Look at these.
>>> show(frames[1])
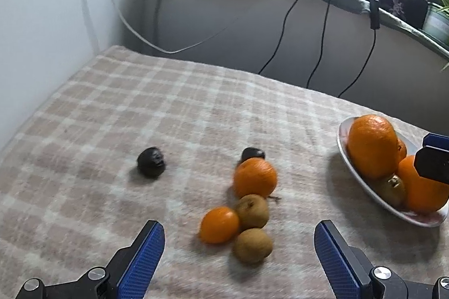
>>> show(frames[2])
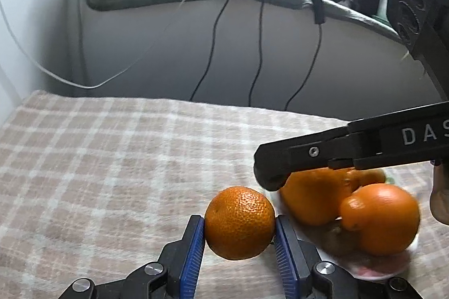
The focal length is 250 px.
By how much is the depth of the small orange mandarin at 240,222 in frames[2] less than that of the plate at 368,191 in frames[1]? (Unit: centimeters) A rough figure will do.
10 cm
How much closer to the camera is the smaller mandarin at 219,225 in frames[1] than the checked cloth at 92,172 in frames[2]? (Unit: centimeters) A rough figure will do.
5 cm
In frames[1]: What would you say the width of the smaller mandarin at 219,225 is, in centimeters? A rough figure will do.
3 cm
